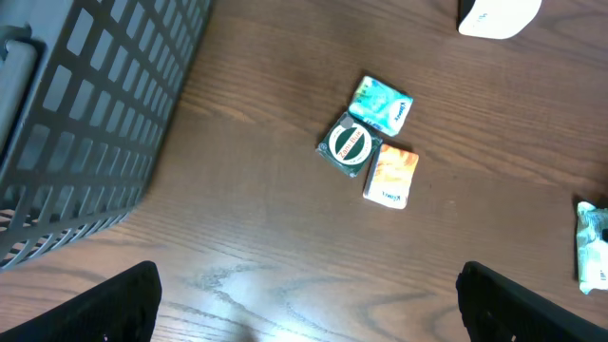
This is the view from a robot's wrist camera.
The pale mint soft plastic packet @ (592, 246) and the green packet @ (347, 147) are 14.7 inches apart.
For the green packet @ (347, 147), the width is 2.5 inches.
In this image, the depth of the pale mint soft plastic packet @ (592, 246) is roughly 16.8 inches.
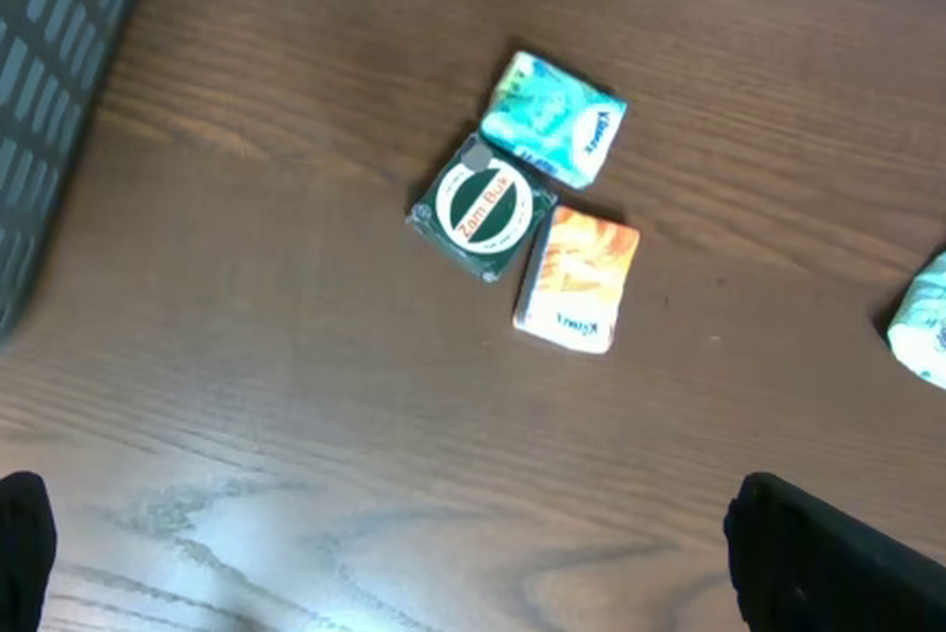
In this image, the depth of the green packet @ (477, 214) is roughly 15.8 inches.
